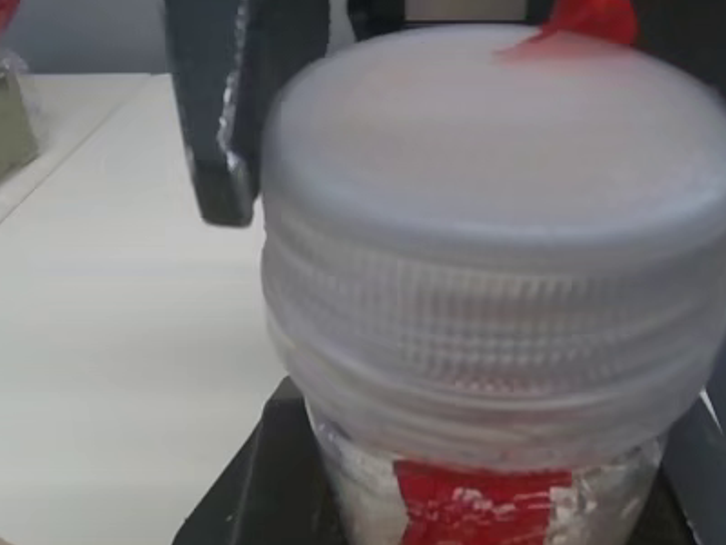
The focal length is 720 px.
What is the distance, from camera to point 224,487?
0.065 m

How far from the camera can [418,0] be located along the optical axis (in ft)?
0.375

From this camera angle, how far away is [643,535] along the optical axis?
60 mm

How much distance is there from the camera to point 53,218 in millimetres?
456

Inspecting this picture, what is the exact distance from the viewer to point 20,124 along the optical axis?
517 millimetres

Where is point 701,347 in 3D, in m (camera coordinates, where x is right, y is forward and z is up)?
(0.025, 0.052, -0.006)

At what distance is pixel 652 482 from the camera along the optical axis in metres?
0.058

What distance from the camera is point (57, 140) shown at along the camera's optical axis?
1.836ft

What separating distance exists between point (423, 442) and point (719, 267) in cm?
2.5

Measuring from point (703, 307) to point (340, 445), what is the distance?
0.030 m

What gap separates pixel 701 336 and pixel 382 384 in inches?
0.94

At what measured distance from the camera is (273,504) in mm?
60

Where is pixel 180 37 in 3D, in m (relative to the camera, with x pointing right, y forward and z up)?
(-0.014, 0.058, 0.019)

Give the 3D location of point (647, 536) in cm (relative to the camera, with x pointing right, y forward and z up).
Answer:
(2.5, 6.0, -2.3)

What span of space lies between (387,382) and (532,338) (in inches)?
0.42

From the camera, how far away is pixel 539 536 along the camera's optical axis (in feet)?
0.186
